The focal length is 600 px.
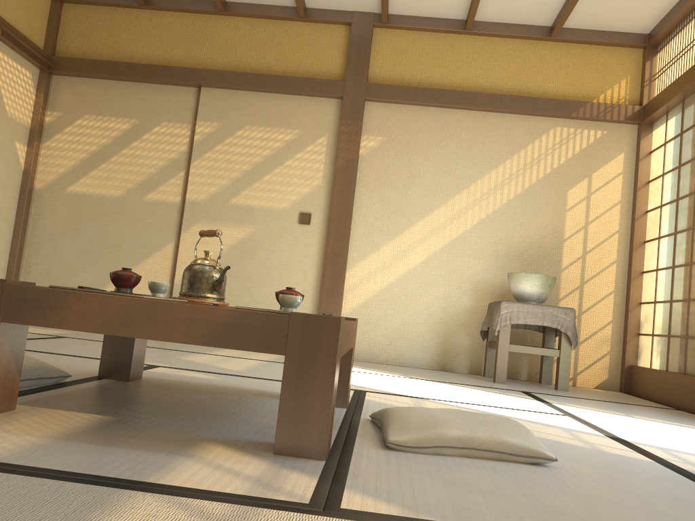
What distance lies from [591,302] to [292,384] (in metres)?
4.07

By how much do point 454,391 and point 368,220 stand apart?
82.1 inches

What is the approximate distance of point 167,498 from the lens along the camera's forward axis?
106cm

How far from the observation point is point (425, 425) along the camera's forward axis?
173cm

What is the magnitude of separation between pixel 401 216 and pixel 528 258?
111cm

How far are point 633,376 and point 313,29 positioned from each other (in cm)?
395

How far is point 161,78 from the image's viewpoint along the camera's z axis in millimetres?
5282

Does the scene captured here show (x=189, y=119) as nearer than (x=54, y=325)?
No

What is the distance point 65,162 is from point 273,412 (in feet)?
13.9

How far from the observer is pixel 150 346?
160 inches

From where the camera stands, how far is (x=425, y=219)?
509 centimetres

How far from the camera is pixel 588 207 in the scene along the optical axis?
16.5ft

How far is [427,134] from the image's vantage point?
5164 mm

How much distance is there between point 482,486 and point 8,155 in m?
5.03

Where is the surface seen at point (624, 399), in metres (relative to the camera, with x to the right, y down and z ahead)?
(1.91, 0.96, 4.15)

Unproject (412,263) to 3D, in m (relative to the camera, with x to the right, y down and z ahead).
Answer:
(0.55, 0.03, 5.06)

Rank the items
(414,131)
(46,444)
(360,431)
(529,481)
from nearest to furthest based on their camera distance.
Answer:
1. (46,444)
2. (529,481)
3. (360,431)
4. (414,131)

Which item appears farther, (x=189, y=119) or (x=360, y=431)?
(x=189, y=119)

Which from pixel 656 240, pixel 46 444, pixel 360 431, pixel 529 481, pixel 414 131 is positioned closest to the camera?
pixel 46 444

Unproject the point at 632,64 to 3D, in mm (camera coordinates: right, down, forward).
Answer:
(2429, -1667, 5123)

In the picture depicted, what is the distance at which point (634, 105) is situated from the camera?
5.02m

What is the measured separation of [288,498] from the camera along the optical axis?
1.14 m

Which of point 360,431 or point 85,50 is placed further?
point 85,50
